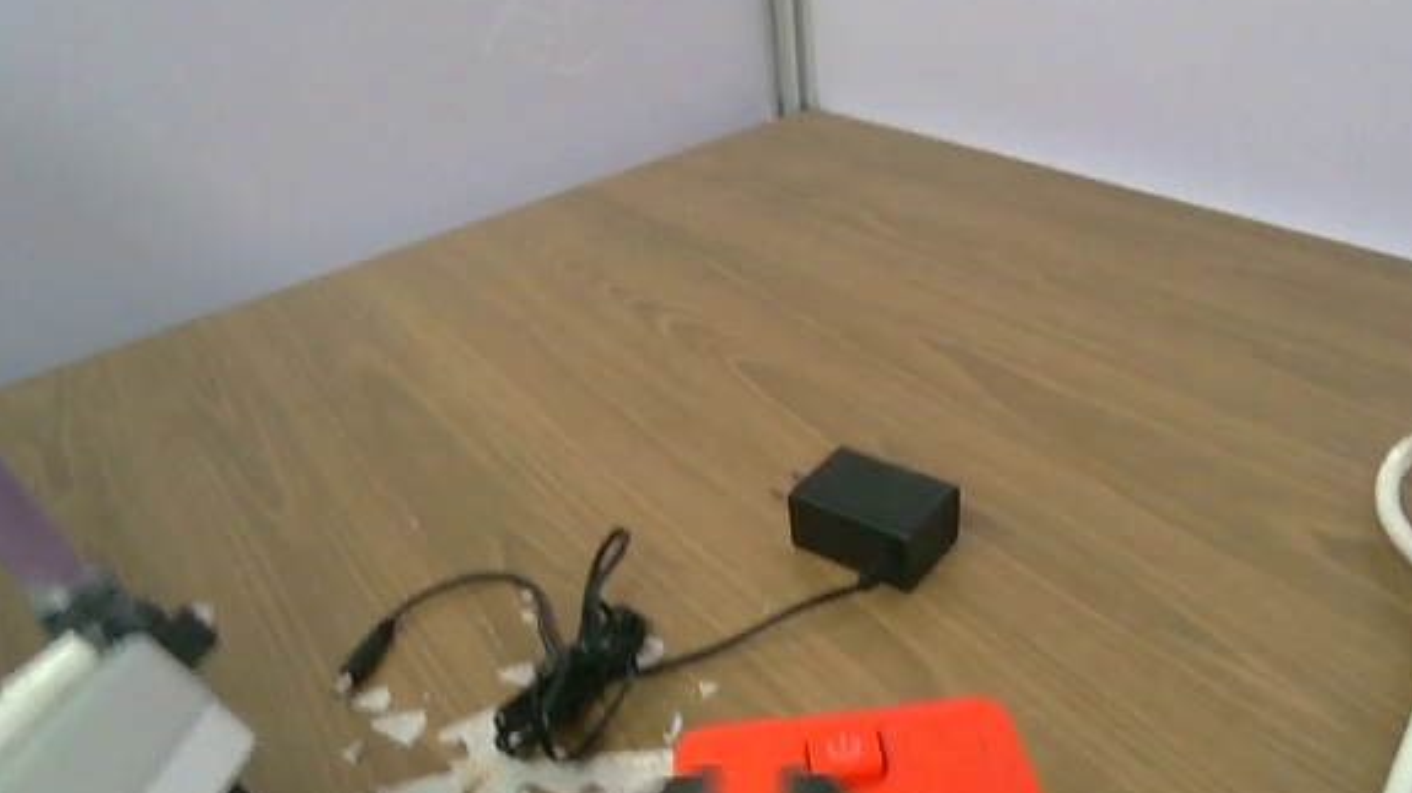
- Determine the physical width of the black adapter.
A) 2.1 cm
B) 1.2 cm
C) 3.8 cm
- C)
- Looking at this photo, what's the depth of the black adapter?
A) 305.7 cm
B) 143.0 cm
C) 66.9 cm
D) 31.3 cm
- D)
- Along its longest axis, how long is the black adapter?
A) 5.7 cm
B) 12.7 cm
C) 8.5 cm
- A)
